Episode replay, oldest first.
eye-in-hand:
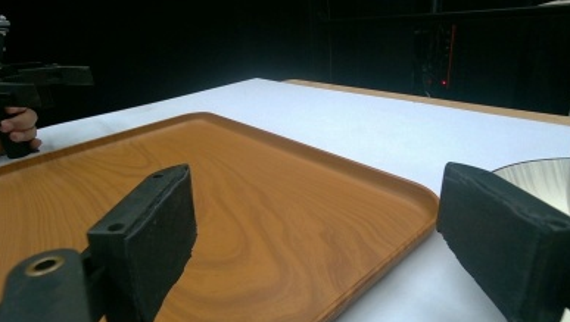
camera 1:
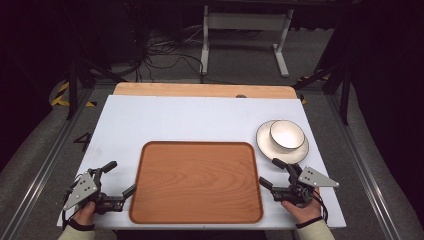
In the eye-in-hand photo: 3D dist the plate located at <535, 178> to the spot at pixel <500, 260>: 16.7 cm
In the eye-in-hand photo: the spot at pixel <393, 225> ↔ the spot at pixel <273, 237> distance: 7.9 cm
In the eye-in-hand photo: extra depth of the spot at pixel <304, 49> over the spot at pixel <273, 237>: 132.3 cm
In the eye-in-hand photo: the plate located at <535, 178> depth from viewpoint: 20.0 cm
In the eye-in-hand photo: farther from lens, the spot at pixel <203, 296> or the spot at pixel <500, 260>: the spot at pixel <203, 296>
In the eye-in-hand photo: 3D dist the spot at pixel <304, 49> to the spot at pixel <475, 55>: 95.3 cm
